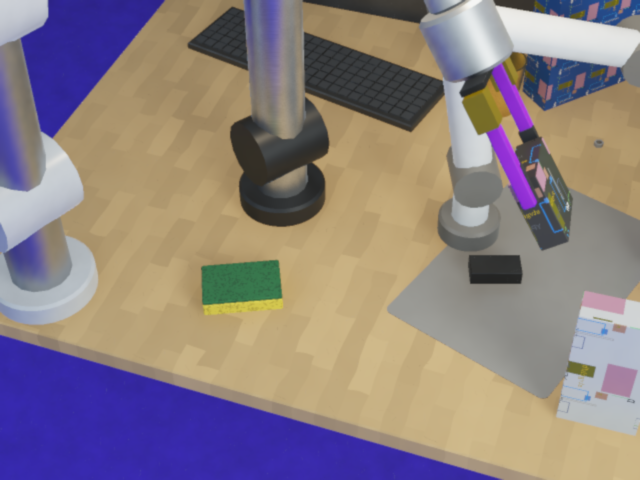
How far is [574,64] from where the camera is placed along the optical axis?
67.22 inches

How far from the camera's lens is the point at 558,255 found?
152.2cm

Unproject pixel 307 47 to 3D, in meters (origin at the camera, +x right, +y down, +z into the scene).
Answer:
(-0.021, -0.322, 1.851)

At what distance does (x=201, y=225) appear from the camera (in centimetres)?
157.8

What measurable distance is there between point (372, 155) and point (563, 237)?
66.1 centimetres

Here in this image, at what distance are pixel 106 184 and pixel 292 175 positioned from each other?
298mm

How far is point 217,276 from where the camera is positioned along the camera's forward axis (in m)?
1.47

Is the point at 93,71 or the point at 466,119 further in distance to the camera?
the point at 93,71

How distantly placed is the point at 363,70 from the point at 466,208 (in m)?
0.41

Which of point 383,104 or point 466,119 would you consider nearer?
point 466,119

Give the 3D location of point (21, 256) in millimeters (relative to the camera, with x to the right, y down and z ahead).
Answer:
(-378, 21, 1399)

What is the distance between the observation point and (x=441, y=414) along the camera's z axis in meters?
1.34

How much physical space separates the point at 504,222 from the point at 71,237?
60.6cm

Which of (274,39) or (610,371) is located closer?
(610,371)

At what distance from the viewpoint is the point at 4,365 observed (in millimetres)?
2331

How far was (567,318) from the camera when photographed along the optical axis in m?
1.44

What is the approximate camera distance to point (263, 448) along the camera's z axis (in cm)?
217.3
